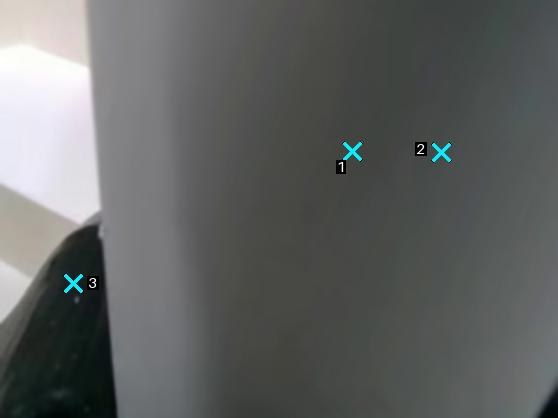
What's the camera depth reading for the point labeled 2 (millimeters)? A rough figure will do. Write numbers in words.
Fifty-two millimetres.
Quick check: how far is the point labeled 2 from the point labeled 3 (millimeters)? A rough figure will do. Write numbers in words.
Thirty-nine millimetres.
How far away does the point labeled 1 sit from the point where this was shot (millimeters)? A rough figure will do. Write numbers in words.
Fifty-two millimetres.
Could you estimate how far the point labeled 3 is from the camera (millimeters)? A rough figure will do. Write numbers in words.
Sixty-four millimetres.
